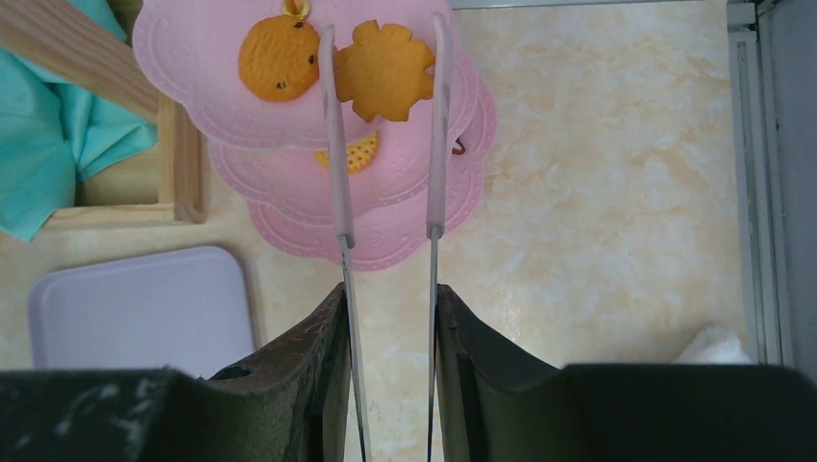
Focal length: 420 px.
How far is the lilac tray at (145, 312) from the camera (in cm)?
42.2
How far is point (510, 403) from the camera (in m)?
0.04
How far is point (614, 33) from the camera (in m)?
0.41
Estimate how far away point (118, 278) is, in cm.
41.5
